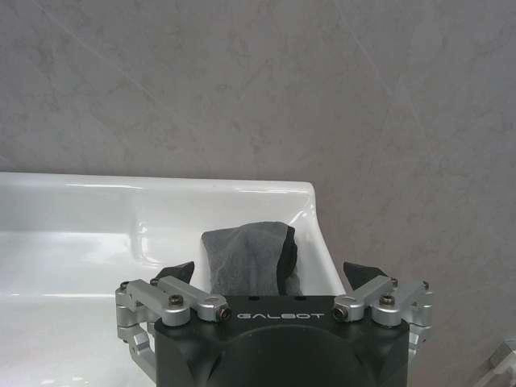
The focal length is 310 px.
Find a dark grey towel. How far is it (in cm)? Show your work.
Location: (253, 255)
Edge pixels: (208, 264), (296, 256)
Size in pixels = √((296 - 208)² + (264 - 256)²) = 88 px
Actual size ≈ 8.5 cm
Distance from the camera = focal length · actual size / size in pixels = 310 · 8.5 / 88 = 29.9 cm
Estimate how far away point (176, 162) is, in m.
0.377
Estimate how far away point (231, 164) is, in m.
0.387
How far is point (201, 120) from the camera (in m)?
0.352
